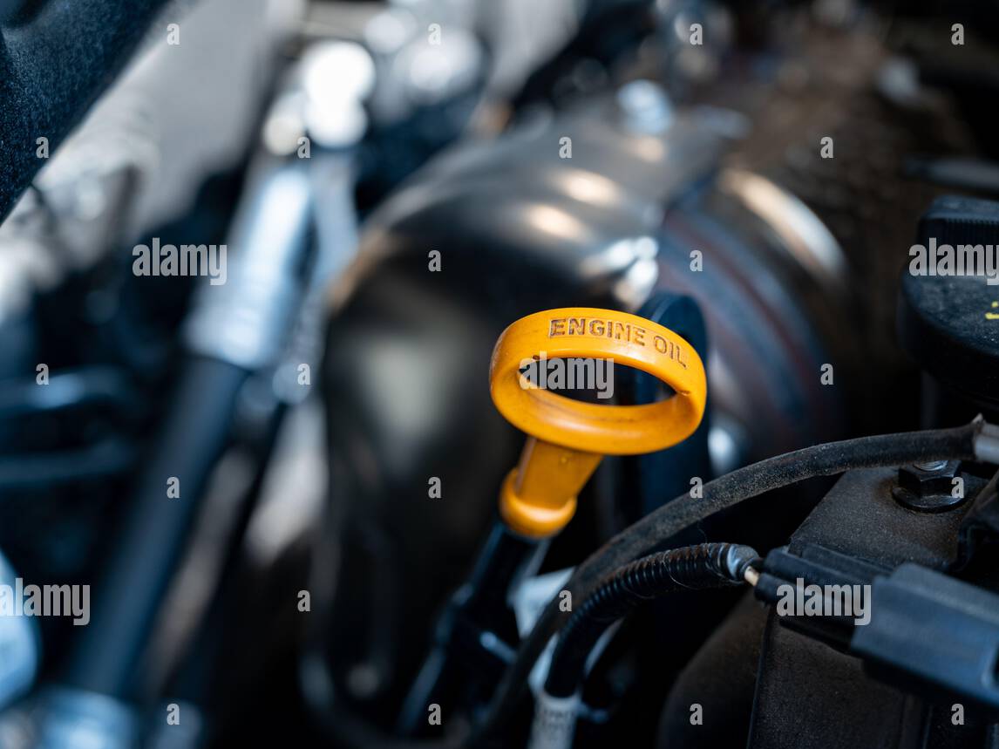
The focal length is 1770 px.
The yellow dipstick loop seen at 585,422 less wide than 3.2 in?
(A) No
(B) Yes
(B)
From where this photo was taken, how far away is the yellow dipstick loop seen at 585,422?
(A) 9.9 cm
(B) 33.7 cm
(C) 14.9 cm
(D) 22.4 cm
(B)
